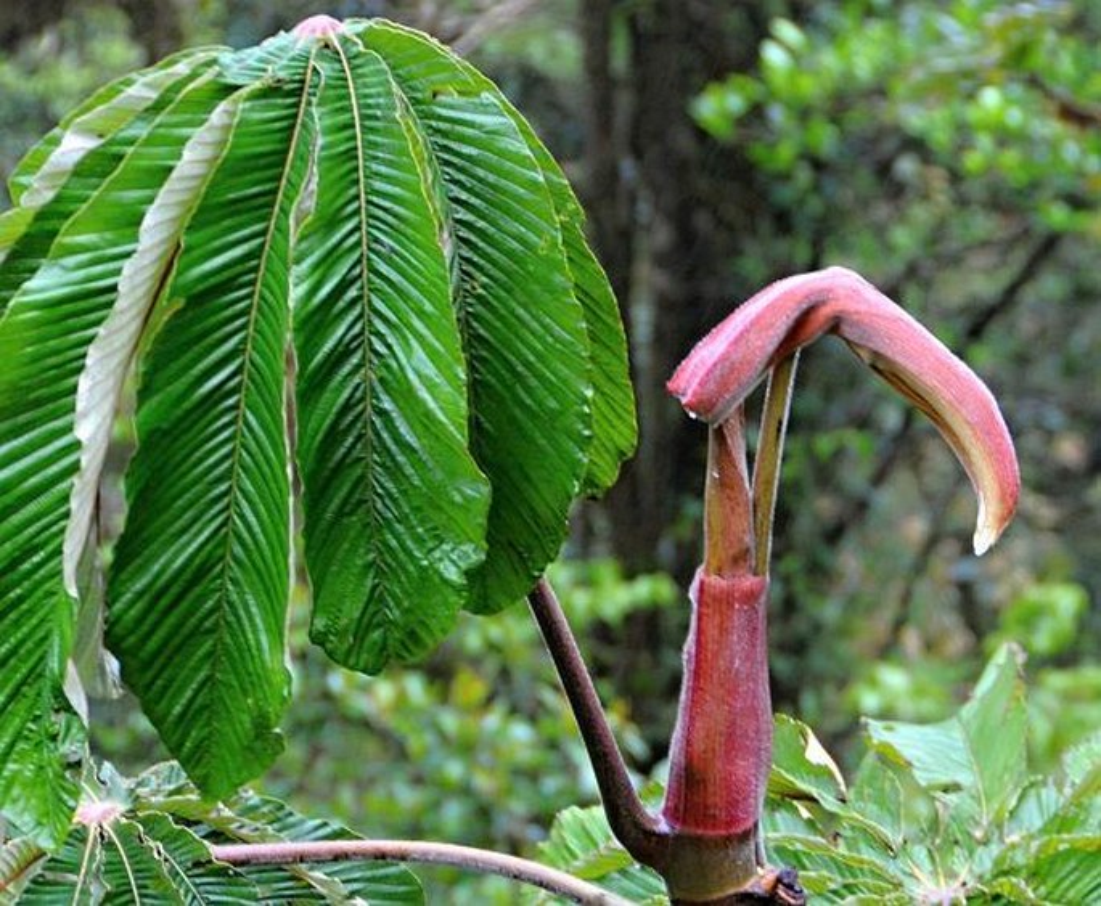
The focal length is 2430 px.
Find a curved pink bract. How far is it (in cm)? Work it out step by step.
Location: (881, 350)
Endpoints: (730, 315), (1016, 457)
Size in the image = sqrt((1016 - 730)**2 + (457 - 315)**2) = 319 px
Actual size ~ 16.5 cm
Depth = focal length * actual size / size in the image = 2430 * 16.5 / 319 = 125.7 cm
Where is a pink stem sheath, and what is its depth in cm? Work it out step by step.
Location: (720, 712)
Endpoints: (711, 834), (733, 577)
Size in the image = sqrt((733 - 711)**2 + (834 - 577)**2) = 258 px
Actual size ~ 13.3 cm
Depth = focal length * actual size / size in the image = 2430 * 13.3 / 258 = 125.3 cm
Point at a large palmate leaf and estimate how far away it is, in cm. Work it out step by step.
Location: (217, 463)
Endpoints: (192, 771), (249, 90)
Size in the image = sqrt((249 - 192)**2 + (771 - 90)**2) = 683 px
Actual size ~ 34.2 cm
Depth = focal length * actual size / size in the image = 2430 * 34.2 / 683 = 121.7 cm
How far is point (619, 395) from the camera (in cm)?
136.8
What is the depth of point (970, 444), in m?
1.262
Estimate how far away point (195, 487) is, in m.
1.210
